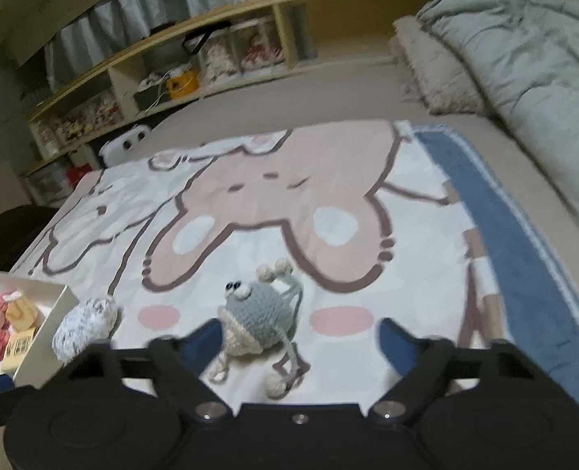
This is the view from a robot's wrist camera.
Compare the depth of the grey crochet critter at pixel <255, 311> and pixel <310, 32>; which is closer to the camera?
the grey crochet critter at pixel <255, 311>
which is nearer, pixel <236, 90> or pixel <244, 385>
pixel <244, 385>
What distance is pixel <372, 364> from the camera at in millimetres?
187 mm
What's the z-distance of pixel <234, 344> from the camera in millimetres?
199 mm
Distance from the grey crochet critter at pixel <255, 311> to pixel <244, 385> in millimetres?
56 mm
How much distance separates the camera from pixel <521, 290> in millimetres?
189 mm
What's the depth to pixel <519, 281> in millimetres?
196 mm
